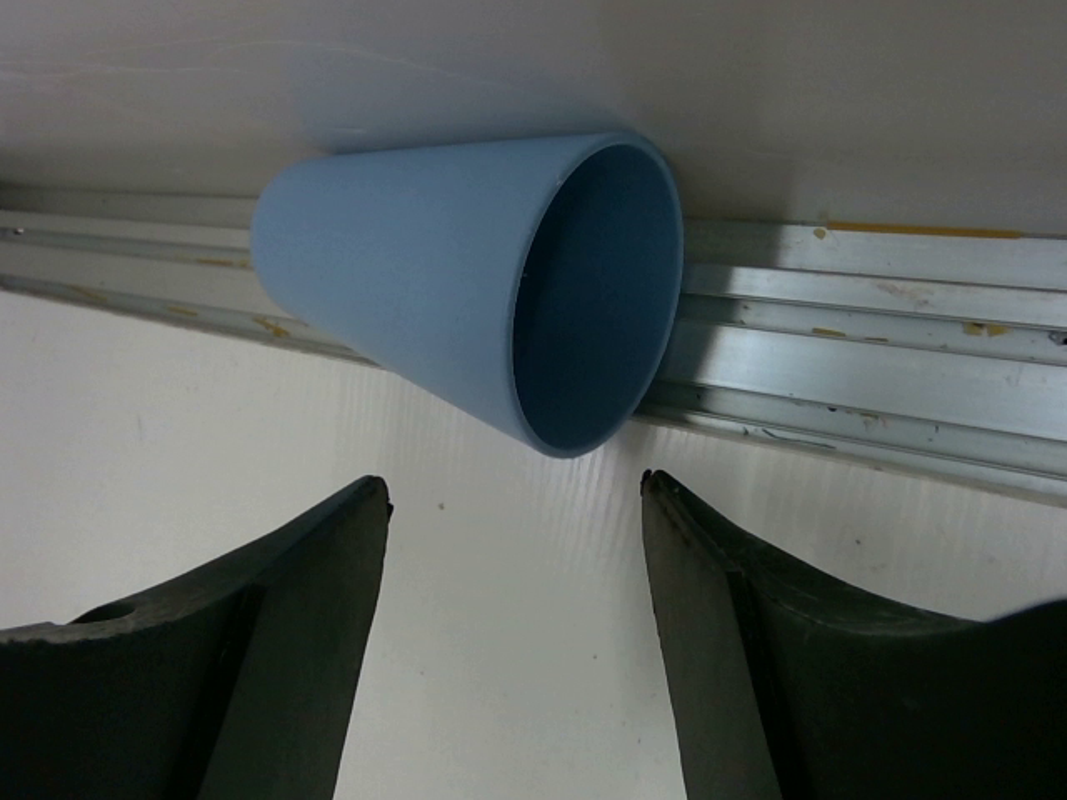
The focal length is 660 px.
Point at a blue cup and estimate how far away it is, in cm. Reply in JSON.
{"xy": [505, 274], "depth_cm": 13.5}
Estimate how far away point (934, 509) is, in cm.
17.2
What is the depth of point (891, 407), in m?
0.182
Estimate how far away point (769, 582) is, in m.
0.084
